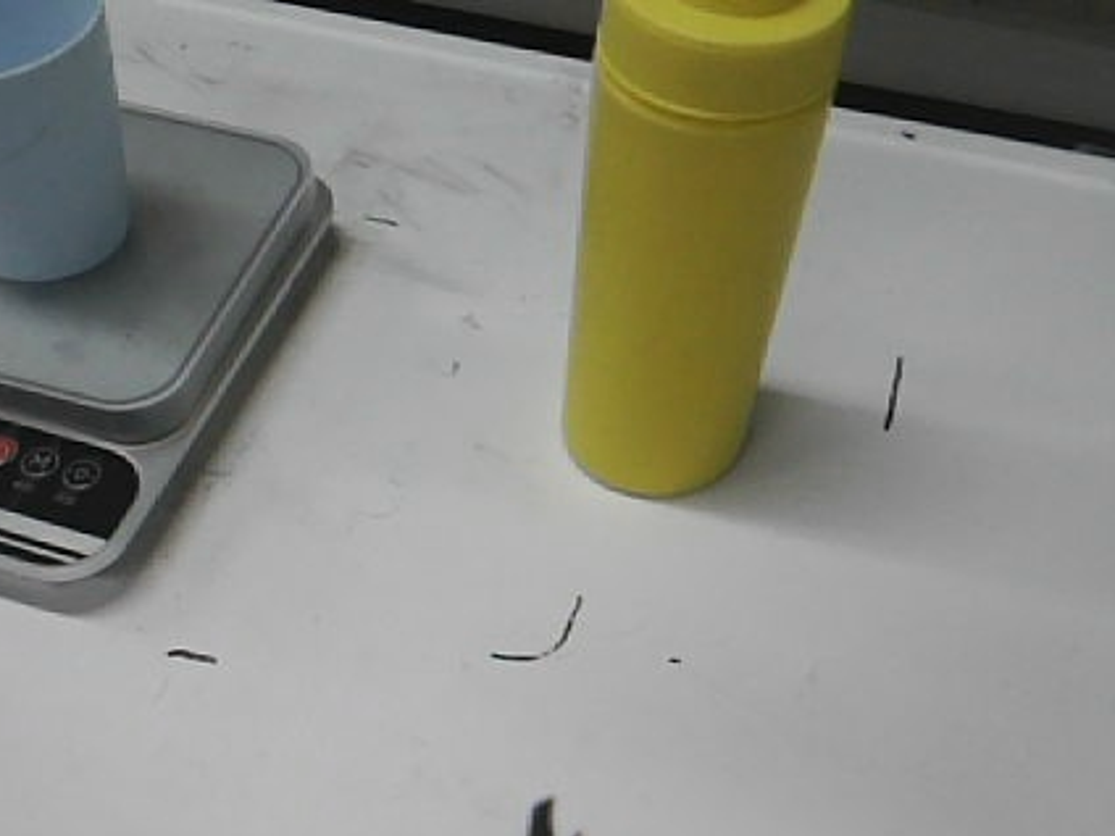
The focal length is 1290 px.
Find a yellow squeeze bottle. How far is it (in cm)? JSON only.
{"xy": [711, 90], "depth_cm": 31.4}
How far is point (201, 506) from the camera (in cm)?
43.2
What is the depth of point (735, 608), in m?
0.413
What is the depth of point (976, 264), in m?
0.511
